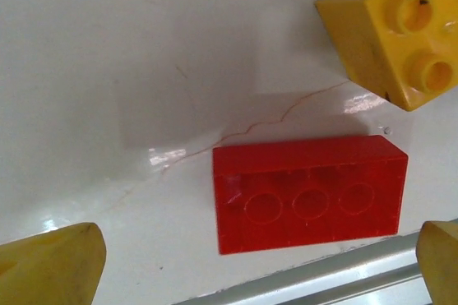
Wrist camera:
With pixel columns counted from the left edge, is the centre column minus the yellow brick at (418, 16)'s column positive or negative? negative
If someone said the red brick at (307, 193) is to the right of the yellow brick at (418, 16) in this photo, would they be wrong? yes
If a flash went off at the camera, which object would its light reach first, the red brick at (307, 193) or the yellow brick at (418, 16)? the yellow brick
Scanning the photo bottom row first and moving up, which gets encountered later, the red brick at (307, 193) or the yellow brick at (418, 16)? the yellow brick
